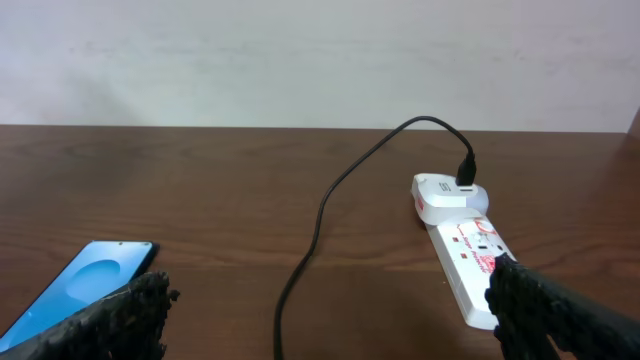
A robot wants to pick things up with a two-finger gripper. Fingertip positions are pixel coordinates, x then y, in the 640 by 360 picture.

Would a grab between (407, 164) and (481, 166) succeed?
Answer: No

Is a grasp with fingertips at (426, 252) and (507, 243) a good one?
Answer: Yes

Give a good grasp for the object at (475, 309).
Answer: [[414, 219], [495, 220]]

